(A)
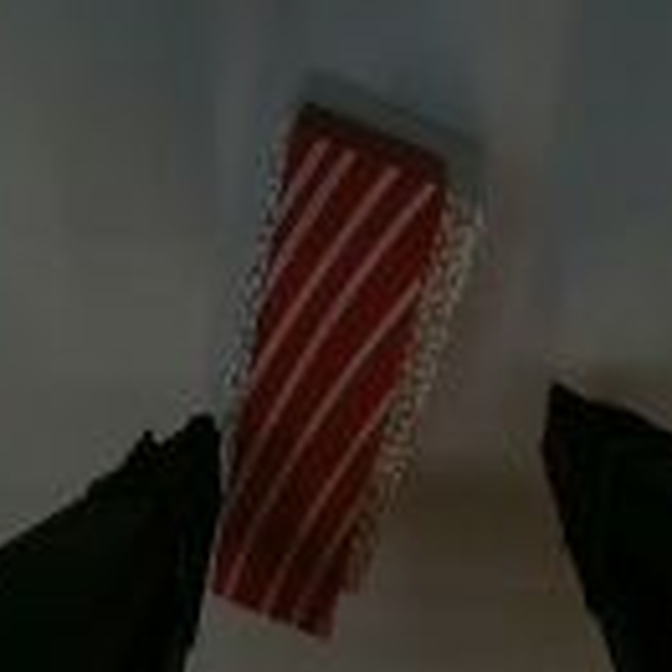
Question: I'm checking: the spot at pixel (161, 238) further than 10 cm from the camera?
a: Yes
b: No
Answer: a

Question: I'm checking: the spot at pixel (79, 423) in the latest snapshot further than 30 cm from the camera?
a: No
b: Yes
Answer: a

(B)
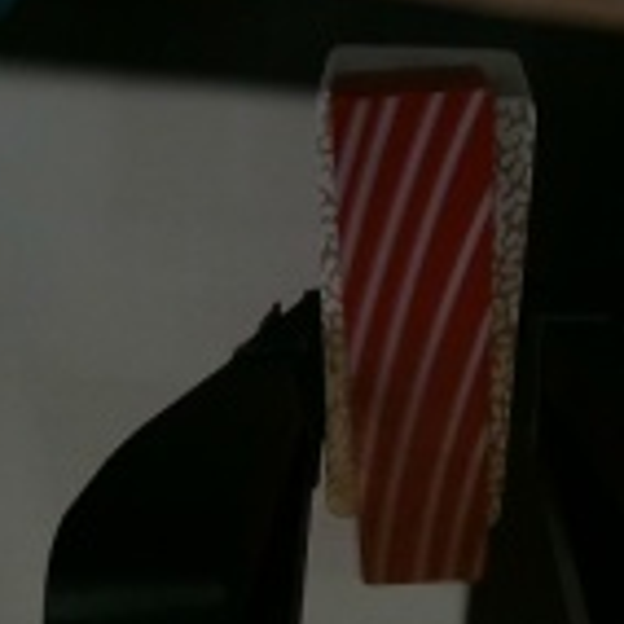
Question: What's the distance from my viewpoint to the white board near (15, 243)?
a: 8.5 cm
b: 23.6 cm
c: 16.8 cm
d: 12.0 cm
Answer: b

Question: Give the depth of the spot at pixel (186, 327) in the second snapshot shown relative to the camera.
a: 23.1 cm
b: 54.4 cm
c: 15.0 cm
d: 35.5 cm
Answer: a

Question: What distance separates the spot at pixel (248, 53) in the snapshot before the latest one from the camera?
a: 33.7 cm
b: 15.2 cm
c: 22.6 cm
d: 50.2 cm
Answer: b

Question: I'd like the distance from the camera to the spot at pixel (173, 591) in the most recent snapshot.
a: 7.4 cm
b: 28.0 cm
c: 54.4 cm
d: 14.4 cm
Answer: a

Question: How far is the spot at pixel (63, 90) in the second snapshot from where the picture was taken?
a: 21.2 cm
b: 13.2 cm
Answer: a

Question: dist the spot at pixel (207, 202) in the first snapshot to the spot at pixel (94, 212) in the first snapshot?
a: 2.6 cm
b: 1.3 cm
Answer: a

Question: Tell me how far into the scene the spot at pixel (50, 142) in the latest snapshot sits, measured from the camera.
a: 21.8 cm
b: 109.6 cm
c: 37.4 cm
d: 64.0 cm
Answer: a

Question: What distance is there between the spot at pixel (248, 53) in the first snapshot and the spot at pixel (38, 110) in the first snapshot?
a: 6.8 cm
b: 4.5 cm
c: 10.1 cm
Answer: b

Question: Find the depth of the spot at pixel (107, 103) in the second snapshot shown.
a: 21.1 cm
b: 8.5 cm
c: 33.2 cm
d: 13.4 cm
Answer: a

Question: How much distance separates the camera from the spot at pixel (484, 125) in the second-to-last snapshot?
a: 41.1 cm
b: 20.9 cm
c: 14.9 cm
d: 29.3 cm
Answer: c

